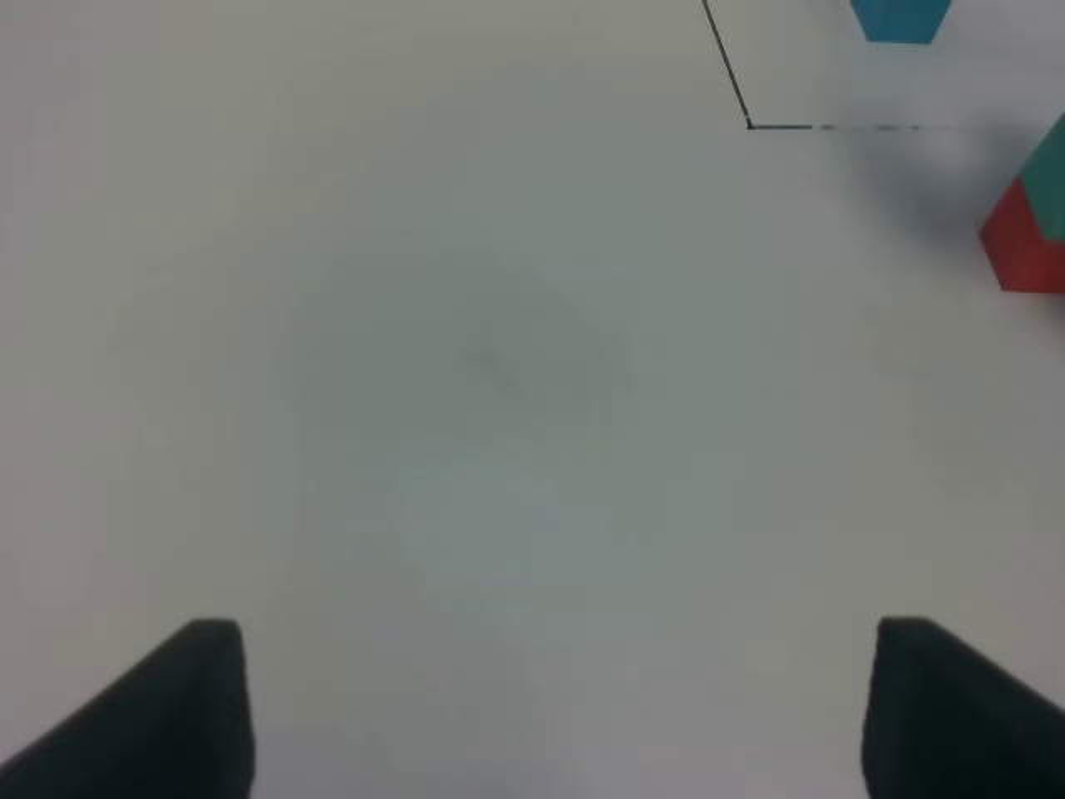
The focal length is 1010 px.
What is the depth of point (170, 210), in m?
0.47
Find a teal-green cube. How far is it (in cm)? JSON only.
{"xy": [1044, 170], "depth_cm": 46.3}
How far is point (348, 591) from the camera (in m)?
0.37
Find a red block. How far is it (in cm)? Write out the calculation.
Position in the image: (1029, 262)
Edges: (994, 209), (1050, 292)
Size in the image = √((1050 - 994)² + (292 - 209)²) = 100 px
True size ≈ 4.8 cm
Depth = focal length × true size / size in the image = 1010 × 4.8 / 100 = 48.5 cm
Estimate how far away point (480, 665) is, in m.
0.36
